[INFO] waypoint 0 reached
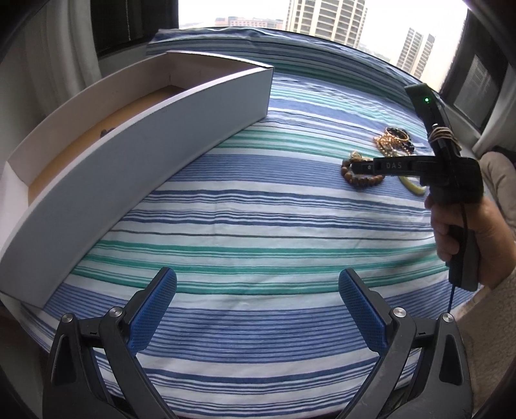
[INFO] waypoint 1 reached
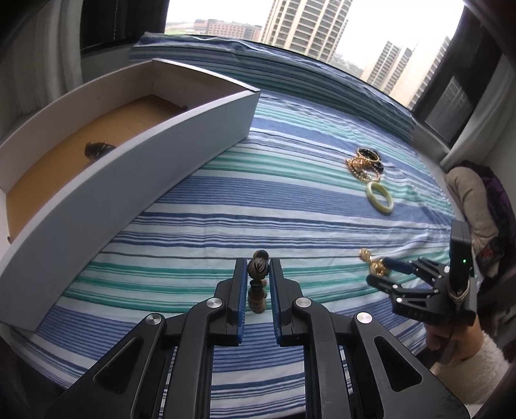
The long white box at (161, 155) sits 19.8 cm from the camera.
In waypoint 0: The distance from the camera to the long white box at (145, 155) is 18.7 cm.
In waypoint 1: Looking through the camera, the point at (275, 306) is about 7.7 cm away.
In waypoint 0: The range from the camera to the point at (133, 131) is 15.5 cm.
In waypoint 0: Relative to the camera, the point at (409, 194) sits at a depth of 27.3 cm.
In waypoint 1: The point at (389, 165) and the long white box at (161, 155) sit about 57.7 cm from each other.
